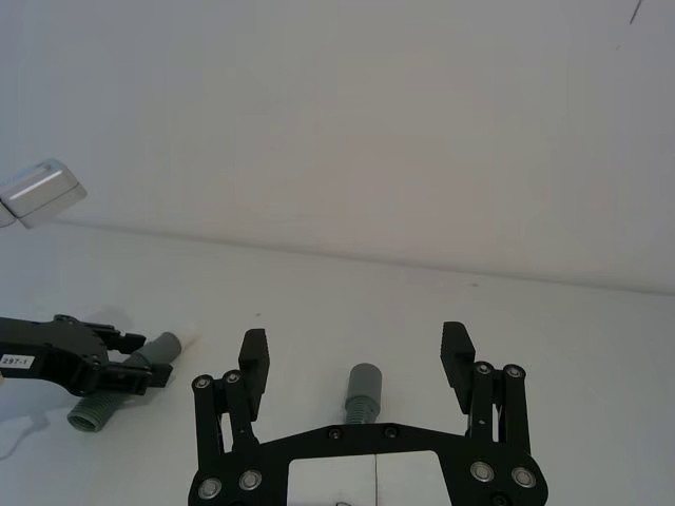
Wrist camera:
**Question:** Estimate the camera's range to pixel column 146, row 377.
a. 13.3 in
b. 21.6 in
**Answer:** a. 13.3 in

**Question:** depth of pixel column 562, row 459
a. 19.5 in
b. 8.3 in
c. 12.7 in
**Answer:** c. 12.7 in

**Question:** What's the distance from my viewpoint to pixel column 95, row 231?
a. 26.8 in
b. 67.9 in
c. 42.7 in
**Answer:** a. 26.8 in

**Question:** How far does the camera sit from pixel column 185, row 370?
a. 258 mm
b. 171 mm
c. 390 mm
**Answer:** c. 390 mm

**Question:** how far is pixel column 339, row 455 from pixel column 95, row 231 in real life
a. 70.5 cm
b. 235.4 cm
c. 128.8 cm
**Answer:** a. 70.5 cm

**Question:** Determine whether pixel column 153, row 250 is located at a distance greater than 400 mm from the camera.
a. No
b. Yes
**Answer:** b. Yes

